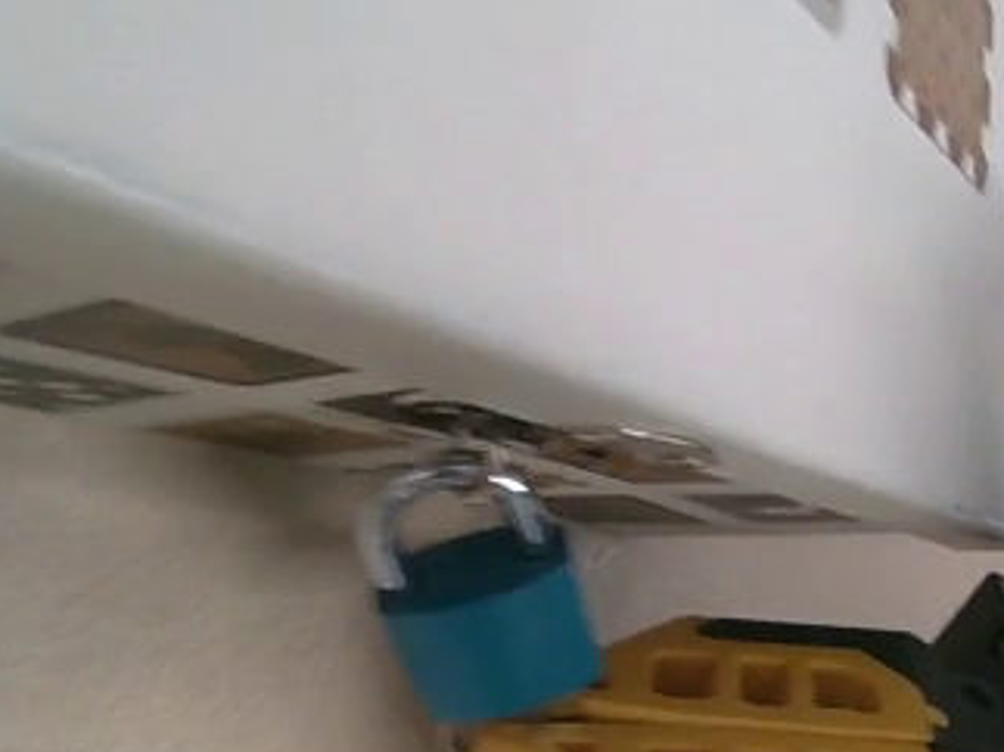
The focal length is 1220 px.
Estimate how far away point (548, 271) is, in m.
0.093
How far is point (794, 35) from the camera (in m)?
0.127
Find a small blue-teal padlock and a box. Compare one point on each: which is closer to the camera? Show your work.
Small blue-teal padlock: at (483, 607), depth: about 14.7 cm
Box: at (262, 125), depth: about 7.3 cm
Comparison: 7.3 < 14.7
Closer: box
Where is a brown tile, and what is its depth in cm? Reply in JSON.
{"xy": [110, 327], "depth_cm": 9.5}
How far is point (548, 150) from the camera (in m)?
0.093
